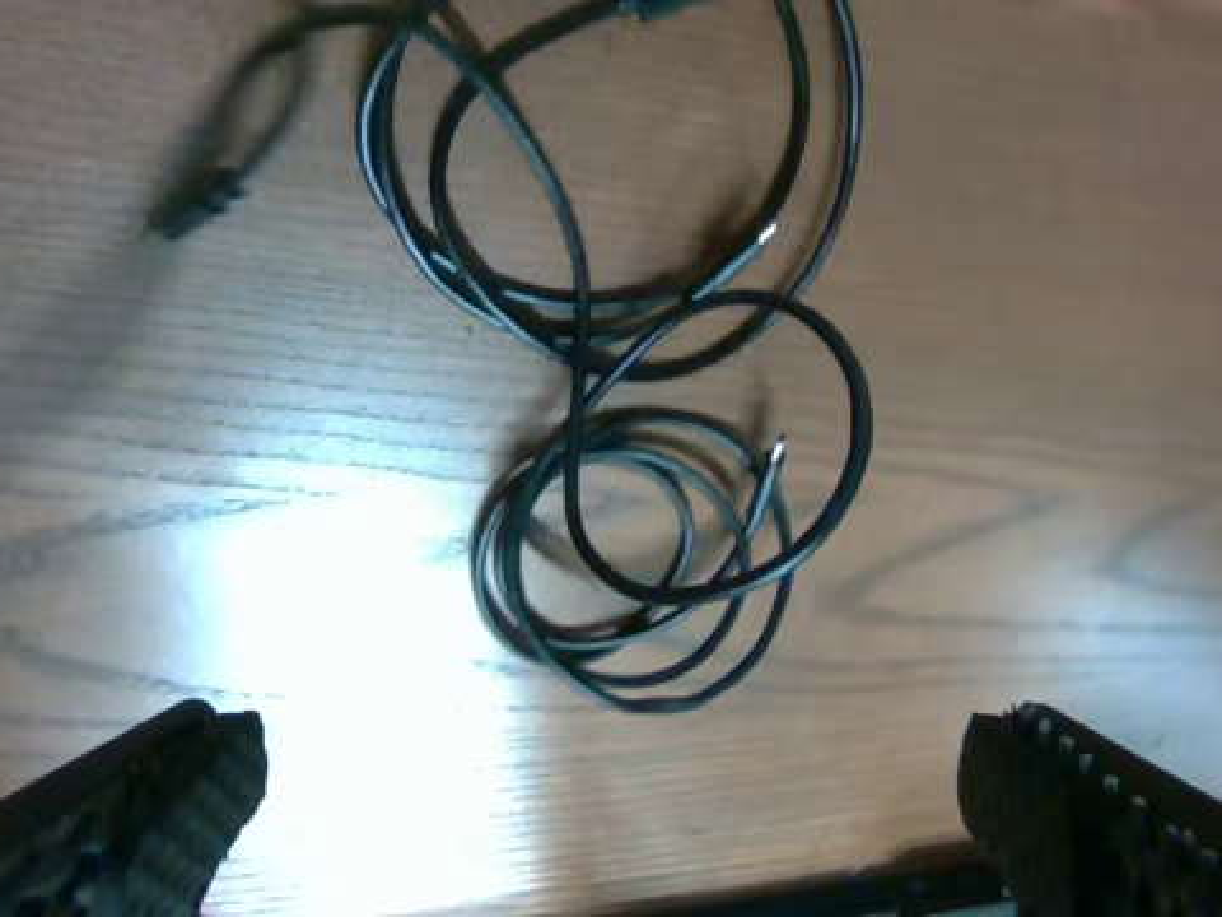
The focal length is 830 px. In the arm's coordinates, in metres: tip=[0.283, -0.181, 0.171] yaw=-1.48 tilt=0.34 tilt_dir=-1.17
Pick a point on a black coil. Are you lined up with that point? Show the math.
Black coil: at (596, 329)
Spot straight below the gripper: (429, 374)
Offset right in the picture ≈ 0.053 m
Offset up in the picture ≈ 0.011 m
Picture right, in the arm's axes = (cos(yaw), sin(yaw)) = (cos(-1.48), sin(-1.48)) = (0.091, -0.996)
Picture up, in the arm's axes = (-sin(yaw), cos(yaw)) = (0.996, 0.091)
Move = offset right × picture right + offset up × picture up = 0.053 × (0.091, -0.996) + 0.011 × (0.996, 0.091) = (0.016, -0.052) m
New position = tip + move = (0.283, -0.181) + (0.016, -0.052) = (0.299, -0.233) m
Length of the move = √(0.016² + (-0.052)²) = 0.054 m
Lined up (within 0.02 m)? 0.054 ≥ 0.02, so no
